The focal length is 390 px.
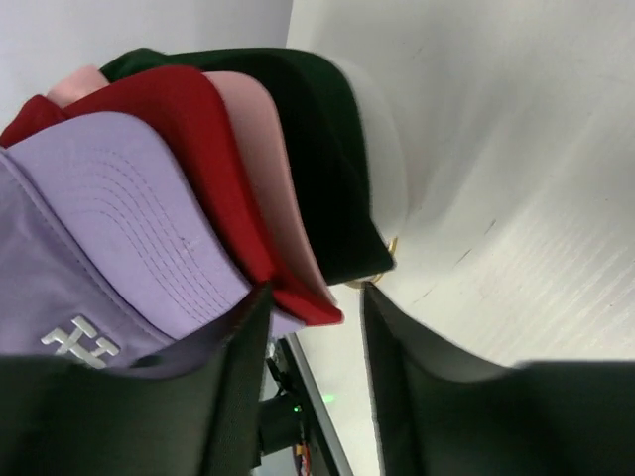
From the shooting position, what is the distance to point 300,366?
0.509 metres

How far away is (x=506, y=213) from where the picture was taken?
20.0 cm

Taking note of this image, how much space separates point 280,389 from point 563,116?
46.6 cm

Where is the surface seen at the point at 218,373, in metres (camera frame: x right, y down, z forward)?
(-0.018, 0.024, 0.069)

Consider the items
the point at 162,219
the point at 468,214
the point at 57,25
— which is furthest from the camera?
the point at 57,25

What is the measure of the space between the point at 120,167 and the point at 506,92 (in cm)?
18.3

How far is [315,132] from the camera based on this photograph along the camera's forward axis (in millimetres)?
161

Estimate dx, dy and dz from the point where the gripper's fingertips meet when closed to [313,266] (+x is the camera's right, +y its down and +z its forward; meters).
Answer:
(-0.001, -0.005, 0.008)

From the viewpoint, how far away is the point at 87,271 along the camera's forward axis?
17.5 cm

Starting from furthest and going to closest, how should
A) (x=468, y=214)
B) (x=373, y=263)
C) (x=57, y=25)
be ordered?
(x=57, y=25) → (x=468, y=214) → (x=373, y=263)

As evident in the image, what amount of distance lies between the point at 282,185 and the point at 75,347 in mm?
125

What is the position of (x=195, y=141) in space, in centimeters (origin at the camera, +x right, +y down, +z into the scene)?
(-4.5, -3.5, 14.2)

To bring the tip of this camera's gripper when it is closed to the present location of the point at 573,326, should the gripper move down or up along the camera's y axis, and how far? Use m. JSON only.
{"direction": "down", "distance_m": 0.024}

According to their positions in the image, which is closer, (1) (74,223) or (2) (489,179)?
(1) (74,223)

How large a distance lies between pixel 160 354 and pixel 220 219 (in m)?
0.073

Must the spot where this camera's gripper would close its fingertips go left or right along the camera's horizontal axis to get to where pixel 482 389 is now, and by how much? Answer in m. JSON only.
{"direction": "right", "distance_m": 0.020}

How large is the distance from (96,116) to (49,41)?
311 mm

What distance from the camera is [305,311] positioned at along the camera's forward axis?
0.532 feet

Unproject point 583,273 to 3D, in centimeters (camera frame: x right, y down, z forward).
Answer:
(11.6, 1.6, 16.7)

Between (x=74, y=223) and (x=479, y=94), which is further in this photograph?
(x=479, y=94)

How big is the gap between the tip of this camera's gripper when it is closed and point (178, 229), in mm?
57

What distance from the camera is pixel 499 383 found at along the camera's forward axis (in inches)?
1.56

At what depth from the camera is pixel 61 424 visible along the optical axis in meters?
0.033

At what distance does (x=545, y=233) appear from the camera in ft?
0.597

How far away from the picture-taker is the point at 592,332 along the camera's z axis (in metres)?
0.167

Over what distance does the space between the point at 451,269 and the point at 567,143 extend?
99mm

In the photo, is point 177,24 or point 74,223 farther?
point 177,24
